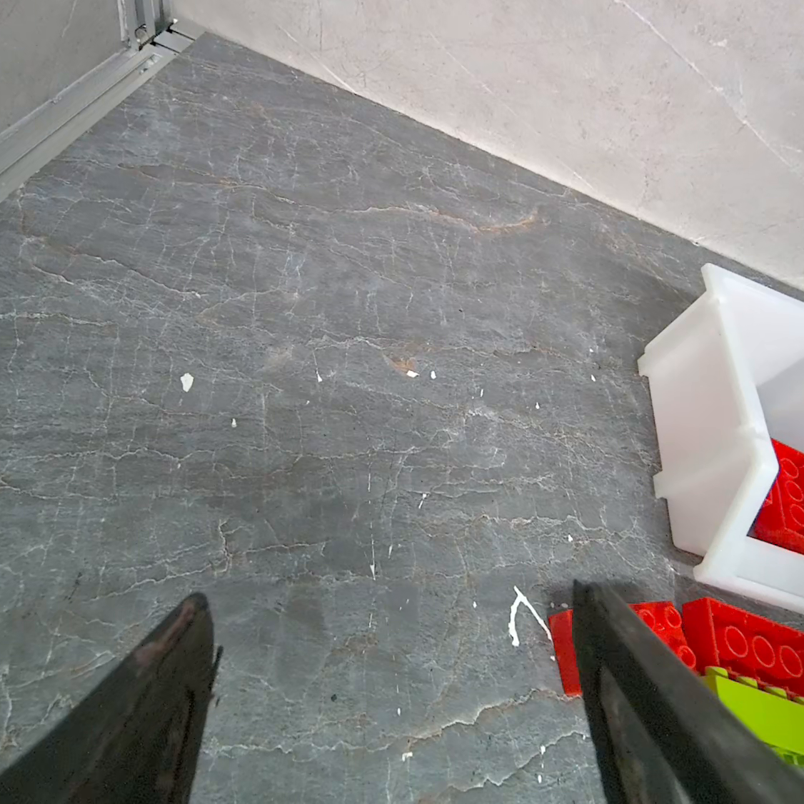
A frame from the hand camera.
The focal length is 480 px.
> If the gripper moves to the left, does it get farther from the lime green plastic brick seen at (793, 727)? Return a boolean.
true
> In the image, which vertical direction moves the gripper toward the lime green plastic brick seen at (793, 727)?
down
